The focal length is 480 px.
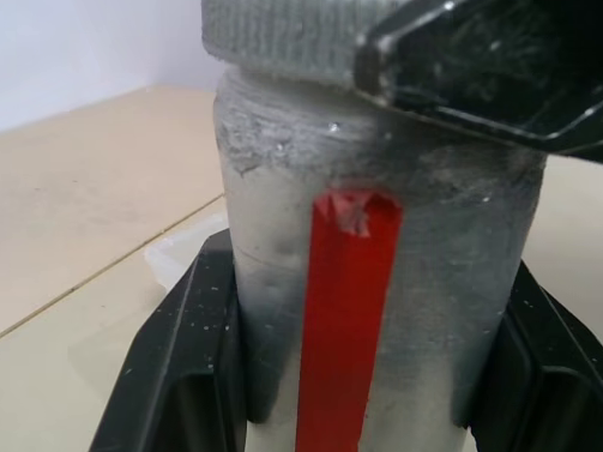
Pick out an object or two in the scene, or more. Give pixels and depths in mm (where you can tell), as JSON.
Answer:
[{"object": "box", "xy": [184, 259]}, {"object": "jar", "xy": [442, 266], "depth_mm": 57}]

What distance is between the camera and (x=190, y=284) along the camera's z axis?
72mm

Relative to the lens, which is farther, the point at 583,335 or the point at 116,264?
the point at 116,264

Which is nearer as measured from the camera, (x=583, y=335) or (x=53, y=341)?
(x=583, y=335)

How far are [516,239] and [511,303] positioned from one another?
0.045ft

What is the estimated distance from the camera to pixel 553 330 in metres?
0.07

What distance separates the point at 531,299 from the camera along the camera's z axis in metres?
0.07

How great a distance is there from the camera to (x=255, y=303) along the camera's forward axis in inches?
2.59

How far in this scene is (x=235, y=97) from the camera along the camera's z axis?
58 millimetres

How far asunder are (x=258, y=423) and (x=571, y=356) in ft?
0.15

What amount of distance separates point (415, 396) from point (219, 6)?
0.06 m

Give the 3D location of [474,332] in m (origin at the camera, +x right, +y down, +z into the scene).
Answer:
(0.023, 0.014, 0.064)

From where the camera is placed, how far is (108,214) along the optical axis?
1.183 ft

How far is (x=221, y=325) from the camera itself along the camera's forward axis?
2.55 inches

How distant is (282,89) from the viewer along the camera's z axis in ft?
0.18

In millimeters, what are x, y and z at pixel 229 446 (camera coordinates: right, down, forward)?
(-10, 31, 67)

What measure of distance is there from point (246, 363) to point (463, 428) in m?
0.04
